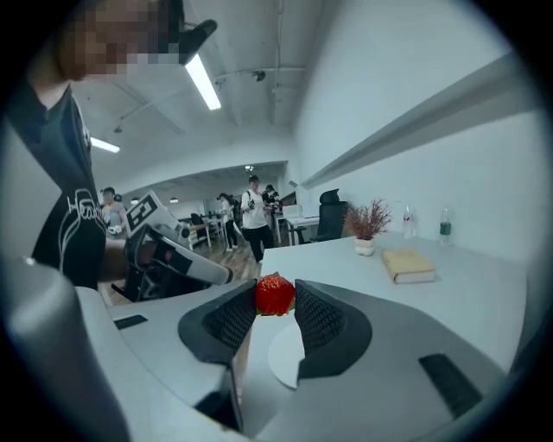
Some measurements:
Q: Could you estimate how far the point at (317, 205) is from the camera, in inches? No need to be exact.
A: About 88 in from the camera.
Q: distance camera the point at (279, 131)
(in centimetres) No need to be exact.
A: 286 cm from the camera.
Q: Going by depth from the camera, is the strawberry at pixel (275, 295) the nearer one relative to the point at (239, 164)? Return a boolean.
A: true
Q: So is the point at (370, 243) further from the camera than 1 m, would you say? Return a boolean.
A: false
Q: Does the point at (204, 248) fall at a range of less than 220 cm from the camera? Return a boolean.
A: false
